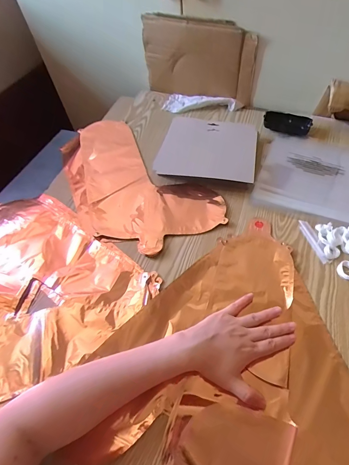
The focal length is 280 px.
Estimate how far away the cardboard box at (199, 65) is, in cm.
69.6
